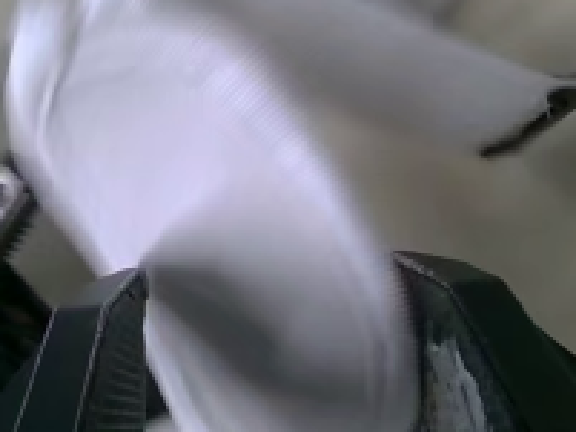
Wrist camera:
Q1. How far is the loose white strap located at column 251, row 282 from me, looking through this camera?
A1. 3.6 inches

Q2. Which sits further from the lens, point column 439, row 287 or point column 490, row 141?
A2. Point column 490, row 141

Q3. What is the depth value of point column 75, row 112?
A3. 4.9 inches

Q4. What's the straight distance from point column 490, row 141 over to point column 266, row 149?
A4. 2.6 inches

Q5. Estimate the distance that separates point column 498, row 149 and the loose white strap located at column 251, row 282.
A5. 2.9 inches

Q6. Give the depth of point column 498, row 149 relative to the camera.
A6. 5.6 inches

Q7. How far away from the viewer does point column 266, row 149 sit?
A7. 3.5 inches

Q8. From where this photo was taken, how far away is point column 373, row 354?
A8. 3.3 inches

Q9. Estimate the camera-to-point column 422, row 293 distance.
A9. 3.2 inches

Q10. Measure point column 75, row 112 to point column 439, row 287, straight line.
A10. 3.1 inches

